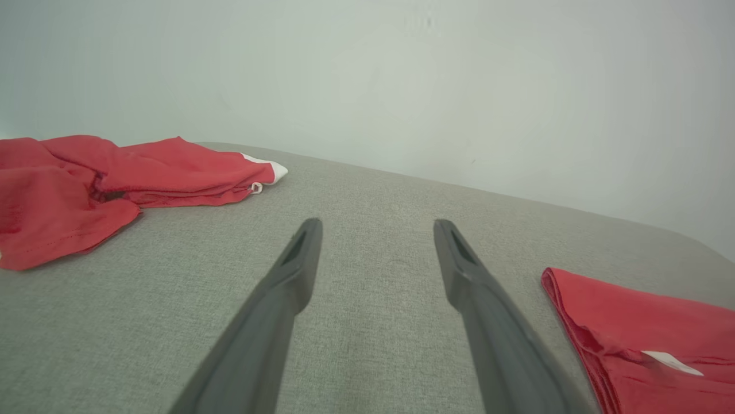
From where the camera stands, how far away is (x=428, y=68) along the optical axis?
1.806ft

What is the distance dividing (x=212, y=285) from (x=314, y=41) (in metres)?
0.51

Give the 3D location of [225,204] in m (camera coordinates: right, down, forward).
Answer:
(-0.154, -0.014, 0.298)

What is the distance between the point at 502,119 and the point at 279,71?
483mm

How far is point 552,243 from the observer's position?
0.35m

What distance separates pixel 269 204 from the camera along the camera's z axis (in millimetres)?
311

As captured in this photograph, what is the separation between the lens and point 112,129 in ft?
2.07

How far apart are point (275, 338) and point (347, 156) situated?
1.986 ft

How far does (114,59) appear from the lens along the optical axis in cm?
55.5

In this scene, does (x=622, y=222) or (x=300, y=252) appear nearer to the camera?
(x=300, y=252)

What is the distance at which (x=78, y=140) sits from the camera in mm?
269

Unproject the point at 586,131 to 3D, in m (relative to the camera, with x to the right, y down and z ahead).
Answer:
(0.489, -0.193, 0.599)

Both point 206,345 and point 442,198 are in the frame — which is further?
point 442,198

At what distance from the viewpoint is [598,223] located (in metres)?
0.44

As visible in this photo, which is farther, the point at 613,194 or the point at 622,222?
the point at 613,194

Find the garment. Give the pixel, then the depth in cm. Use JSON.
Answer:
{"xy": [642, 334], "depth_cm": 21.8}

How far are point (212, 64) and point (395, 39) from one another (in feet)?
1.24

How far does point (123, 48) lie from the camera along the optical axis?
0.54 m
